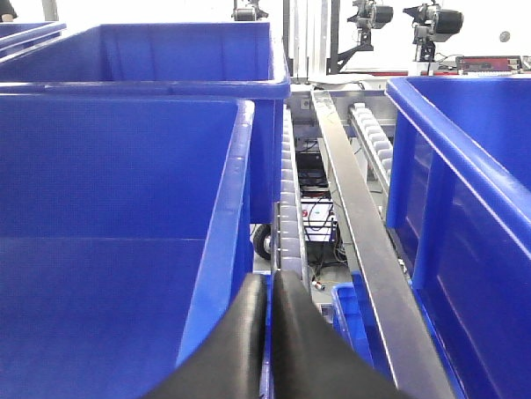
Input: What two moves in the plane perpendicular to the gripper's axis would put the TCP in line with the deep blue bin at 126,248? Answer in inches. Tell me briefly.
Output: It's 5.9 inches to the left and 6.1 inches down.
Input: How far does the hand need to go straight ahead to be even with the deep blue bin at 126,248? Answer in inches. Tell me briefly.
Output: That'd be 12.2 inches.
